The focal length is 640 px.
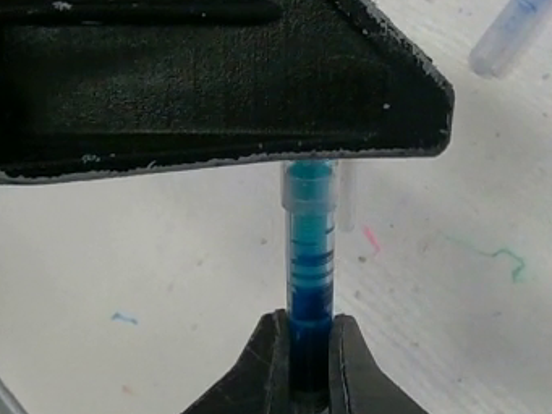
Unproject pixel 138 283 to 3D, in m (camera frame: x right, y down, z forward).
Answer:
(-0.071, 0.040, 0.336)

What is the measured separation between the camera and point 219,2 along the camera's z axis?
0.311 feet

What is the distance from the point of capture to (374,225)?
0.938ft

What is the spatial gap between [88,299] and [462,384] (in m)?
0.200

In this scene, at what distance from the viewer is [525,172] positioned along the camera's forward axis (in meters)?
0.261

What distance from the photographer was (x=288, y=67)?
0.099m

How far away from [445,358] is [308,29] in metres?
0.203

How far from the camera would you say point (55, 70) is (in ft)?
0.320

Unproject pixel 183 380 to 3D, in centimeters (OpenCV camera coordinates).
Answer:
(-4.6, 8.7, 31.7)

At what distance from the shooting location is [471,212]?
26.8 cm

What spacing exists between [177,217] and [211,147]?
23.4cm

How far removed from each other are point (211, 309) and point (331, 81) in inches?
9.06

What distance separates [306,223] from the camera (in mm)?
122

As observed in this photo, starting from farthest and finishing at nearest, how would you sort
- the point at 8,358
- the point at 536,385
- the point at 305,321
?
the point at 8,358, the point at 536,385, the point at 305,321

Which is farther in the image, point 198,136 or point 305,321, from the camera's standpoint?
point 305,321

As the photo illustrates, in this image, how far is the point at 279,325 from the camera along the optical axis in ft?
0.442

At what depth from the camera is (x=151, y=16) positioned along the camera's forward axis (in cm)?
9.4

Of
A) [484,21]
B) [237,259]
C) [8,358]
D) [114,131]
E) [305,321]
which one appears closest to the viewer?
[114,131]

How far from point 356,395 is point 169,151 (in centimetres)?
4.7

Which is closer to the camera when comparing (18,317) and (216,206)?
(216,206)

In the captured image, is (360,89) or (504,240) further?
(504,240)

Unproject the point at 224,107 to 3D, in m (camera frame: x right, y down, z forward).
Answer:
(-0.008, -0.015, 0.101)

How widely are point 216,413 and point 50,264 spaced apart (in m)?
0.297
